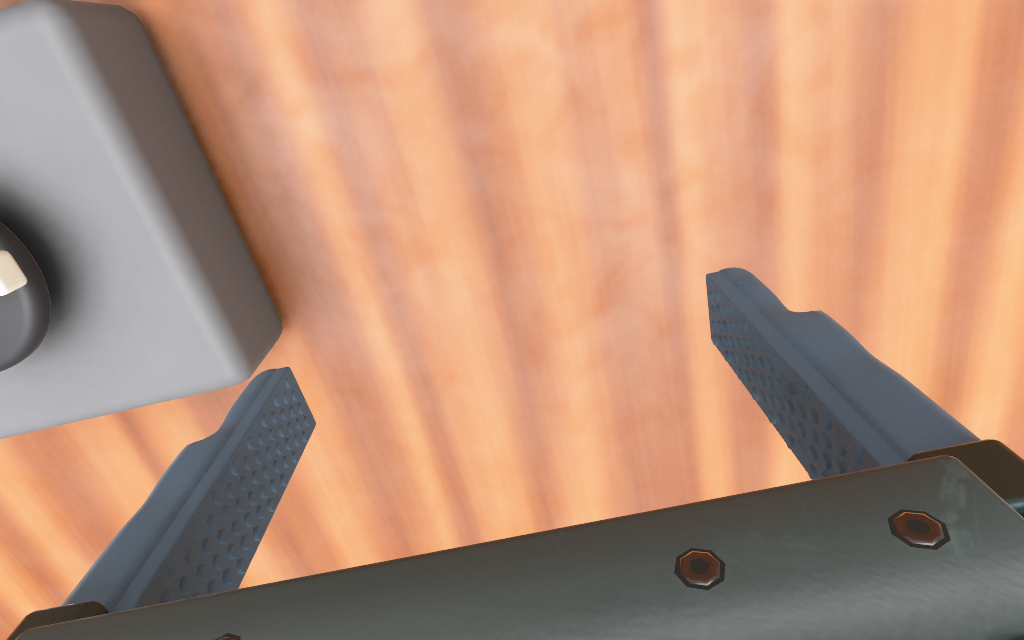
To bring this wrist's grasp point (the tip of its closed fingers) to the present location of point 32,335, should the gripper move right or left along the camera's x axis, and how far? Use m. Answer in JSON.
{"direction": "left", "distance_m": 0.155}

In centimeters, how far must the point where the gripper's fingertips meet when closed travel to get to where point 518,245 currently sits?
10.9

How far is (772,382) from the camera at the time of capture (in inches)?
4.40

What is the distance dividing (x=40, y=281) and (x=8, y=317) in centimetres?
1.5

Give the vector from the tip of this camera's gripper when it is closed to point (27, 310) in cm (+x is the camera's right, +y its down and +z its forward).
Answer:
(-15.3, -1.2, 3.0)

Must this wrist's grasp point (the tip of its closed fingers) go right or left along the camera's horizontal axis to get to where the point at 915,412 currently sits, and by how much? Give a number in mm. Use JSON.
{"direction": "right", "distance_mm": 63}

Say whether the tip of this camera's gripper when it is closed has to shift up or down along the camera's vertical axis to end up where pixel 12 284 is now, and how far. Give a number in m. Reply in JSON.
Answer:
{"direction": "up", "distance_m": 0.020}

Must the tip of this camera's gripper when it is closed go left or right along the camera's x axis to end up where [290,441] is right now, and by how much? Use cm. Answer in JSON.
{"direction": "left", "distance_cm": 5.2}

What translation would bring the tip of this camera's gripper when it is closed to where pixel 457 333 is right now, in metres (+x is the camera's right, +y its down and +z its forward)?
(-0.023, -0.002, 0.118)

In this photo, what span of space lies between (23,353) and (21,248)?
3.7 cm

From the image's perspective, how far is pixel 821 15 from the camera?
0.216m

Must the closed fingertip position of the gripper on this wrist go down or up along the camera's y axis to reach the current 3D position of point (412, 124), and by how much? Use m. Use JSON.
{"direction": "up", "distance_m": 0.088}

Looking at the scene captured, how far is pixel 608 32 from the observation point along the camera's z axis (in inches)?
8.53

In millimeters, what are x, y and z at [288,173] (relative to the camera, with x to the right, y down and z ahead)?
(-93, -61, 236)

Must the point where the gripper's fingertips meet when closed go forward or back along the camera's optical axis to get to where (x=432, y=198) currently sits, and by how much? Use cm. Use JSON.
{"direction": "forward", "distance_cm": 9.0}

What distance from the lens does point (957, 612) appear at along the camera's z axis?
0.047m

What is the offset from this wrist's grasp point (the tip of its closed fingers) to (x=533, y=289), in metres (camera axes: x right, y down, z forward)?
(0.013, -0.023, 0.110)

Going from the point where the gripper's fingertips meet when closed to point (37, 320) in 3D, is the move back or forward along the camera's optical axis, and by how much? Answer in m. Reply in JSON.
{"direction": "forward", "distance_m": 0.034}

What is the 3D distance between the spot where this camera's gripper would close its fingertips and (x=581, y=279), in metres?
0.117
